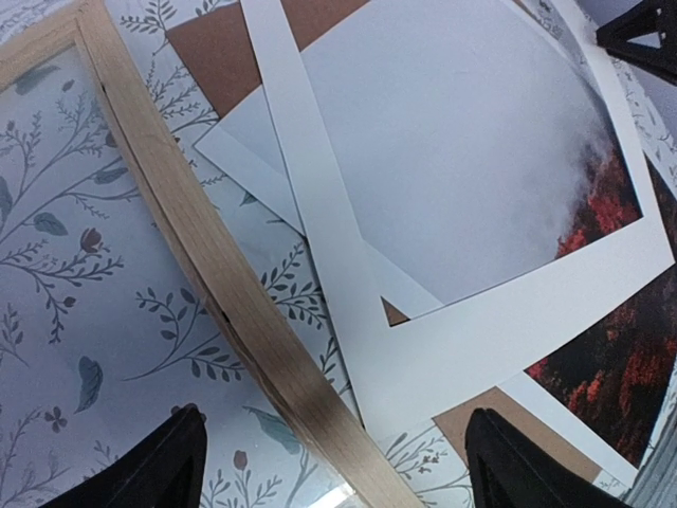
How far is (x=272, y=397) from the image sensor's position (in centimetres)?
13.4

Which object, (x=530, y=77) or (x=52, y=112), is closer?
(x=52, y=112)

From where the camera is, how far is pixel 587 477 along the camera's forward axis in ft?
0.570

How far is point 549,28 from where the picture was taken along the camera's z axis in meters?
0.260

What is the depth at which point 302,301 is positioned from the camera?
0.524 ft

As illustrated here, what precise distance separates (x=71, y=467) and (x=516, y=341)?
0.239 m

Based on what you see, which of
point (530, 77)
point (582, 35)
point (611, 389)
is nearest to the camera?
point (611, 389)

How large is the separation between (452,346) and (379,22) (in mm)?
202

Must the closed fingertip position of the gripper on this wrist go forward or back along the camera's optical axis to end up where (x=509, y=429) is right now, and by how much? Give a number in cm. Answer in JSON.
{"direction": "back", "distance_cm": 1.7}

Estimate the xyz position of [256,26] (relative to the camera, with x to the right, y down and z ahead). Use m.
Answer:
(-0.047, -0.132, 0.184)

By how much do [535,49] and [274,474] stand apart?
349mm

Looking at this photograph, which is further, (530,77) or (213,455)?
(530,77)

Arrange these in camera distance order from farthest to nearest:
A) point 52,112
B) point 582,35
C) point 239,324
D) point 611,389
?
point 582,35, point 611,389, point 52,112, point 239,324

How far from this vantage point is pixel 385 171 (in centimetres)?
18.0

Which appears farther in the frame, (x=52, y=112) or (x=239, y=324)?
(x=52, y=112)

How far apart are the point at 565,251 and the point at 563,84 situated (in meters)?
0.151

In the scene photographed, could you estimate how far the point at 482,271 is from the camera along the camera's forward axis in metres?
0.181

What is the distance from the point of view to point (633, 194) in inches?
9.24

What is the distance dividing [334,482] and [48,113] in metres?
0.243

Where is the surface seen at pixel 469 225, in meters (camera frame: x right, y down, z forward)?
(0.072, -0.012, 0.185)

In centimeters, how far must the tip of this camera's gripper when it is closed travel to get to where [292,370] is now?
3.9

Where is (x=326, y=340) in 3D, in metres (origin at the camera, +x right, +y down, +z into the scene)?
(-0.004, 0.041, 0.159)

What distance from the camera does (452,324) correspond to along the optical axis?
17.2 cm

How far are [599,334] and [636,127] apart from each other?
0.768ft

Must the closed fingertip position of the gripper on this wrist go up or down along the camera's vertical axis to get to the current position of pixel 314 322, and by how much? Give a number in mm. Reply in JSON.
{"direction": "up", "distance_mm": 19}

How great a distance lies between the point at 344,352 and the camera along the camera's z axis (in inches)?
6.22

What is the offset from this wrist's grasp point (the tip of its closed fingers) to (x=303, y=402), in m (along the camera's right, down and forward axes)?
(-0.012, 0.006, 0.033)
